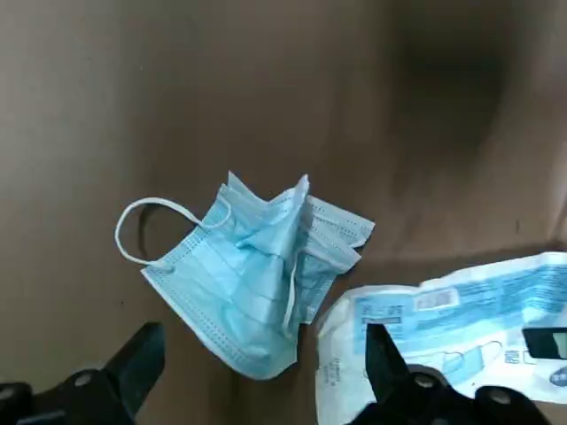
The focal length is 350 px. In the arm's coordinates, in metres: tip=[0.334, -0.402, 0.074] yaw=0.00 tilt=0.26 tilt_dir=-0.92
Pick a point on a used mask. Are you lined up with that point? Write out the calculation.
Used mask: at (258, 275)
Going straight down, the gripper lands at: (263, 303)
Offset right in the image ~ -0.001 m
Offset up in the image ~ 0.009 m
Image right, in the arm's axes = (cos(yaw), sin(yaw)) = (cos(0.00), sin(0.00)) = (1.000, 0.000)
Image up, in the arm's axes = (-sin(yaw), cos(yaw)) = (0.000, 1.000)
Move = offset right * image right + offset up * image up = -0.001 * (1.000, 0.000) + 0.009 * (0.000, 1.000) = (-0.001, 0.009) m
New position = tip + move = (0.334, -0.402) + (-0.001, 0.009) = (0.333, -0.393) m
Distance to move = sqrt((-0.001)**2 + 0.009**2) = 0.009 m
Lined up (within 0.02 m)? 0.009 < 0.02, so yes
